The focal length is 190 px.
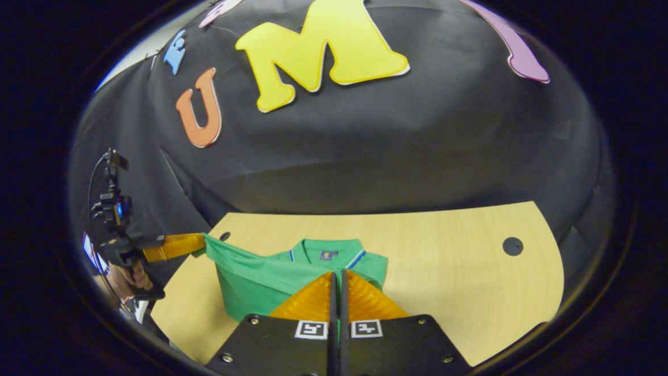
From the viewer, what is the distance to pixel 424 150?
1.073 feet

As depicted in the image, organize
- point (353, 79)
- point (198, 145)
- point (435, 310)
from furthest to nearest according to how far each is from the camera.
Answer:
point (198, 145)
point (353, 79)
point (435, 310)

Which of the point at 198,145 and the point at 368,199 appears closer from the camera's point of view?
the point at 368,199

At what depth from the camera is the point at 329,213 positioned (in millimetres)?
534

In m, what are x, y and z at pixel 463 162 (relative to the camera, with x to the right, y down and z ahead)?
(0.271, -0.065, 0.310)

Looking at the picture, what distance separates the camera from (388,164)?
0.376m

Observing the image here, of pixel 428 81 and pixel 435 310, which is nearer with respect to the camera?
pixel 435 310

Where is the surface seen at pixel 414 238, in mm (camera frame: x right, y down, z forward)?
(176, 124, 361)

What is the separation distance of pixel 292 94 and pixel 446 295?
1.768ft

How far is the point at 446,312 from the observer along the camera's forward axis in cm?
18.3

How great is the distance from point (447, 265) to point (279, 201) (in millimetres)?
505

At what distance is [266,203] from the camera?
59.7 centimetres

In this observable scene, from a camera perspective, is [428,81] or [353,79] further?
[353,79]

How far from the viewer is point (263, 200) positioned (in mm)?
594

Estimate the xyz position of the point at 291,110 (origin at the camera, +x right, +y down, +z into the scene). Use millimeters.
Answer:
(-96, -199, 372)

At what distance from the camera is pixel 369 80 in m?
0.283

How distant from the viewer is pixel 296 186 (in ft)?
1.648

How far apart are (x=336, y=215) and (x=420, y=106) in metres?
0.385

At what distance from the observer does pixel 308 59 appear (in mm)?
287

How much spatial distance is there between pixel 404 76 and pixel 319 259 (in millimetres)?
458

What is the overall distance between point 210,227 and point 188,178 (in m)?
0.336

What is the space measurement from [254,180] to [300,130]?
0.264 m

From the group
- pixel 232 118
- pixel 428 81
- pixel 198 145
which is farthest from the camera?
pixel 198 145
